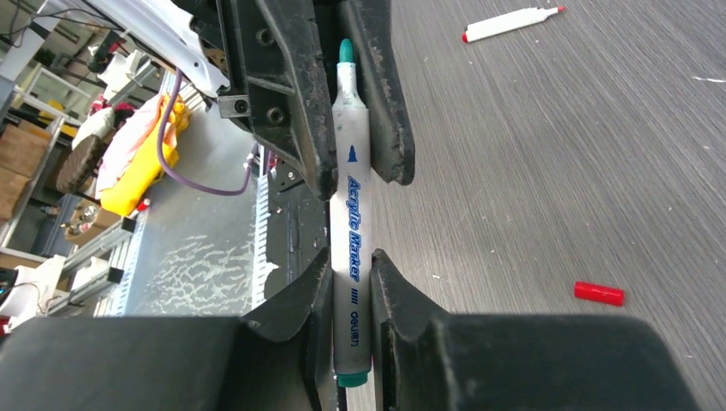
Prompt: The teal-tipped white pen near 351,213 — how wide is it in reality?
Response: Just about 13 millimeters.

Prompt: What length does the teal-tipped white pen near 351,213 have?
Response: 110 millimeters.

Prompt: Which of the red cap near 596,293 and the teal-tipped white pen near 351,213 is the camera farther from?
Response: The red cap is further away.

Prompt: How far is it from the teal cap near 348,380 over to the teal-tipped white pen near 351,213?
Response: Somewhere around 54 millimeters.

